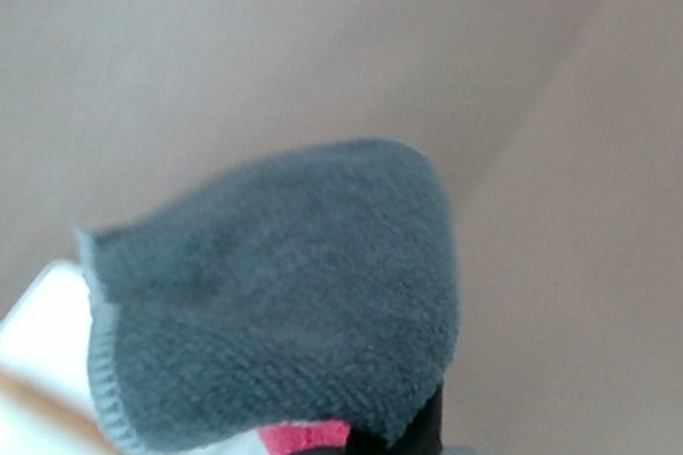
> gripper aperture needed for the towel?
Roughly 72 millimetres.
